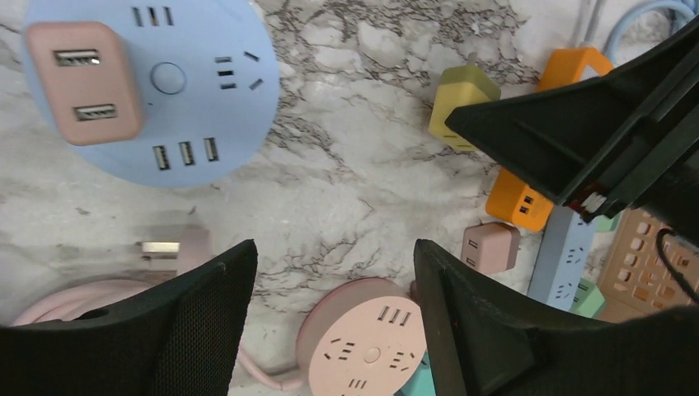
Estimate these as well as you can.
[request] For someone facing the camera, would it be right to tell them the yellow plug @ 466,88 is on their left compared to the round blue socket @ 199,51?
(1) no
(2) yes
[reply] 2
[request] When painting this scene from back to front, would the brown USB charger plug @ 76,49 be painted after the blue power strip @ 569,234?
(1) no
(2) yes
[reply] 2
[request] Which sits closer to the frame's left border: the brown USB charger plug @ 76,49 or the blue power strip?
(1) the blue power strip
(2) the brown USB charger plug
[reply] 2
[request] To push the round blue socket closer to the blue power strip, which way in the camera image should the gripper shove it, right or left?
(1) left
(2) right
[reply] 2
[request] Project the centers of the brown USB charger plug @ 76,49 and the yellow plug @ 466,88 onto the image's horizontal axis. Which end of the resulting interval, right or left, comes from the brown USB charger plug @ 76,49?
(1) left
(2) right
[reply] 1
[request] If the photo were read like a map with north at the top, which of the blue power strip or the yellow plug @ 466,88 would be further south?
(1) the yellow plug
(2) the blue power strip
[reply] 2
